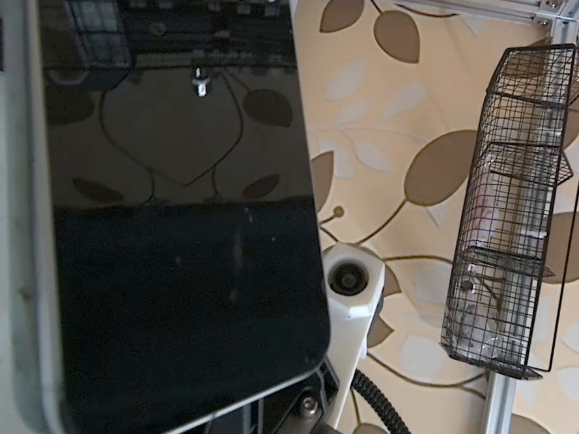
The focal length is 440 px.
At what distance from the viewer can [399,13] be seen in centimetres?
69.9

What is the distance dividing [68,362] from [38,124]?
0.124 feet

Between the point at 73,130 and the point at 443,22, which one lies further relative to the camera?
the point at 443,22

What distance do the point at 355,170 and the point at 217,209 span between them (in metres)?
0.595

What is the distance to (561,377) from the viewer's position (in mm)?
557

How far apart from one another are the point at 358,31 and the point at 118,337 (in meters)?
0.715

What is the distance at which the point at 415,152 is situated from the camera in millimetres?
660

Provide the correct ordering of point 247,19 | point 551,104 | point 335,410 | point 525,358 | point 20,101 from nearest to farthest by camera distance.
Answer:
point 20,101 → point 247,19 → point 335,410 → point 525,358 → point 551,104

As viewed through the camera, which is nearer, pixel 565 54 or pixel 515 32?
pixel 565 54

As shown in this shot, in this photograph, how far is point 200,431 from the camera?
13.8cm

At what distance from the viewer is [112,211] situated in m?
0.087

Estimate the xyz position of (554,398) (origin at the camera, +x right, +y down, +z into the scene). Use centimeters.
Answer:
(37.0, 23.6, 55.5)

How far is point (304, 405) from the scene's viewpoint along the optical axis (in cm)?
17.0

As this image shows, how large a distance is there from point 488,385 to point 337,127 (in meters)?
0.424

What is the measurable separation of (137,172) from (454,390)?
621 mm

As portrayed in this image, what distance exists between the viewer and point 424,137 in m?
0.660

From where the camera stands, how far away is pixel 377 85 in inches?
27.17

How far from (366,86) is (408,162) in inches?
5.38

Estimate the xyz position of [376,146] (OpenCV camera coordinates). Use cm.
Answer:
(14.4, -10.5, 67.6)

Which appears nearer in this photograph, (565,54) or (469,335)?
(469,335)

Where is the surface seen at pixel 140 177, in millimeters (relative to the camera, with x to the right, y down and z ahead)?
(-28, -7, 90)

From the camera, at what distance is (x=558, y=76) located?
57.7 cm

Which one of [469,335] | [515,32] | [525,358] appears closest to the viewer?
[469,335]
